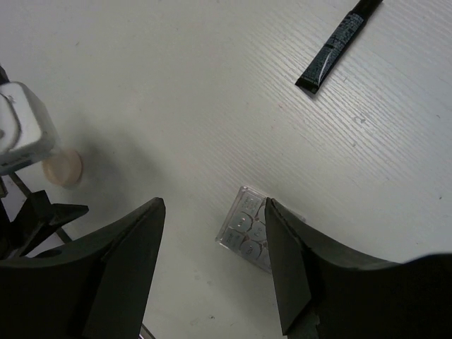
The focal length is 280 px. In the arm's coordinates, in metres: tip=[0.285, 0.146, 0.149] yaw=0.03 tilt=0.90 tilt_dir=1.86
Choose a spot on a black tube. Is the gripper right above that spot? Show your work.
Black tube: at (354, 22)
Going straight down, the gripper lands at: (261, 187)
Gap right in the image: about 0.081 m
Gap up in the image: about 0.143 m
Image right, in the arm's axes = (cos(yaw), sin(yaw)) = (cos(0.03), sin(0.03)) = (1.000, 0.030)
Image up, in the arm's axes = (-sin(yaw), cos(yaw)) = (-0.030, 1.000)
Move = gap right * image right + gap up * image up = 0.081 * (1.000, 0.030) + 0.143 * (-0.030, 1.000) = (0.077, 0.145) m
New position = tip + move = (0.285, 0.146) + (0.077, 0.145) = (0.362, 0.291) m
Distance to move = sqrt(0.077^2 + 0.145^2) = 0.164 m
Lined up (within 0.02 m)? 0.164 >= 0.02, so no
